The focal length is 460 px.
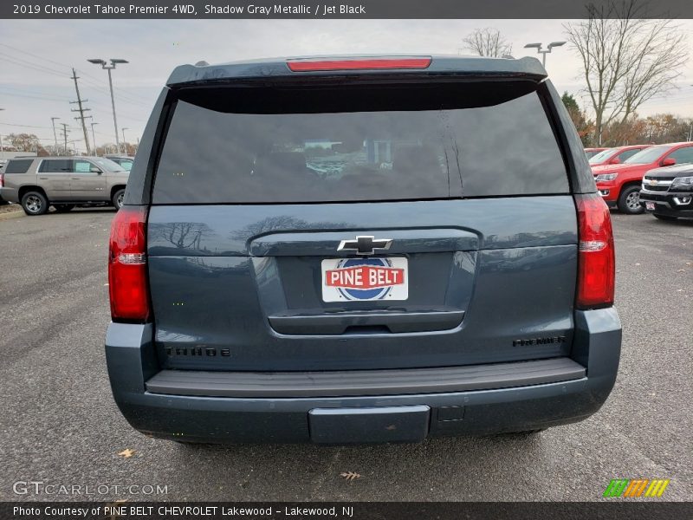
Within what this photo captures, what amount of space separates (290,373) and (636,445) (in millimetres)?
2052

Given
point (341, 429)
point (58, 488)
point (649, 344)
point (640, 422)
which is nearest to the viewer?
point (341, 429)

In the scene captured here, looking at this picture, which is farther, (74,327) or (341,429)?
(74,327)

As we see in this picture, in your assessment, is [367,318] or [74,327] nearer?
[367,318]

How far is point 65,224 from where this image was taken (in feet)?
42.5

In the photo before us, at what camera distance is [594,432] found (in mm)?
2723

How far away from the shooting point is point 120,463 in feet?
8.26

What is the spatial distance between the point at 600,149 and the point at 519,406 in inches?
762

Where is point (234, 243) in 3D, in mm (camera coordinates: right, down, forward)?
(-438, -66, 1808)

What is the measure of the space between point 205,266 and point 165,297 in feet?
0.72

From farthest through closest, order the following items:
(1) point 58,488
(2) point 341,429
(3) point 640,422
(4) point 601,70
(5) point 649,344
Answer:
(4) point 601,70 > (5) point 649,344 > (3) point 640,422 > (1) point 58,488 > (2) point 341,429

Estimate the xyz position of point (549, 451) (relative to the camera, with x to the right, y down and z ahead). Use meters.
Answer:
(1.12, 1.06, 2.56)

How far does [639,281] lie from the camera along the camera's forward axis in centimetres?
603

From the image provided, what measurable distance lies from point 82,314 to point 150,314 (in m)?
3.83

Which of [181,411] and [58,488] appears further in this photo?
[58,488]

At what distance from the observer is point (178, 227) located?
1828 mm

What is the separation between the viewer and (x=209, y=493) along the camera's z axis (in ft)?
7.50

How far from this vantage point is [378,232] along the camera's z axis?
1.79 metres

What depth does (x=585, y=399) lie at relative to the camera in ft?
6.27

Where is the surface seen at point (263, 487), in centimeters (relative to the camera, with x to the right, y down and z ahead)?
(-41, 114, 232)

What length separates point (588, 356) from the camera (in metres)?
1.89

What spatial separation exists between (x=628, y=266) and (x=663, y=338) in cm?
310

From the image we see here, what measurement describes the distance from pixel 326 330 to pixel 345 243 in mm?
368
